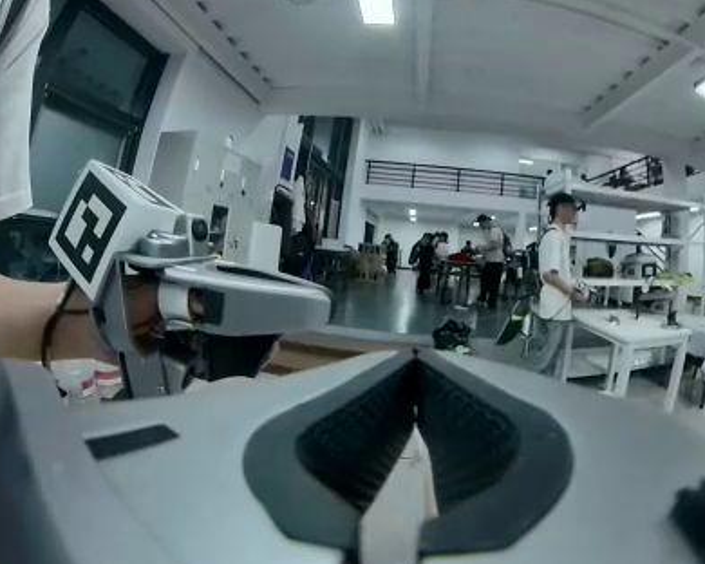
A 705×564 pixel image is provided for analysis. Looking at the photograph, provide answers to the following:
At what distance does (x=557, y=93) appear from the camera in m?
1.795

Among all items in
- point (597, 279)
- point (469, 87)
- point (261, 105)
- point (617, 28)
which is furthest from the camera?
point (261, 105)

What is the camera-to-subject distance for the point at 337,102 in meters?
2.706

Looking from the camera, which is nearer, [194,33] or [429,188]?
[194,33]

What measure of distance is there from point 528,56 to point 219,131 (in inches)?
120.63

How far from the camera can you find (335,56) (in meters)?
2.074

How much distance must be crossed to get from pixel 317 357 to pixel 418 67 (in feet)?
9.264

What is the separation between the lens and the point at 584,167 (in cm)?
344.3

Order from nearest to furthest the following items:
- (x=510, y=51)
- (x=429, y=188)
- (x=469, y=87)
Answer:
(x=510, y=51), (x=469, y=87), (x=429, y=188)

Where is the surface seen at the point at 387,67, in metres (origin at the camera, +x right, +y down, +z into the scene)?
(0.246, -2.050, 2.105)

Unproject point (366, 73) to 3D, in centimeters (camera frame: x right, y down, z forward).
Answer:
(3.8, -209.3, 226.6)

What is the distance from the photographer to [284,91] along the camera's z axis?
2828 mm

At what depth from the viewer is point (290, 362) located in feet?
8.742

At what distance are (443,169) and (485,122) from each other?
5.562ft

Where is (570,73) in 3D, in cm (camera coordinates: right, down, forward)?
(190.8, -183.2, 145.1)

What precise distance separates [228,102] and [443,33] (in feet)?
7.380

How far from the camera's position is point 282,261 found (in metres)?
3.617

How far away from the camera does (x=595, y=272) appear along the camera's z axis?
2.071m

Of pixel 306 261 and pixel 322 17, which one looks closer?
pixel 322 17

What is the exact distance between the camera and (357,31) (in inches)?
65.84

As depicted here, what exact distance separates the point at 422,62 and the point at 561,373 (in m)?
2.946

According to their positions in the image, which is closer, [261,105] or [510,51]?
[510,51]

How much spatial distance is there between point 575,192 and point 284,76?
3.342 m
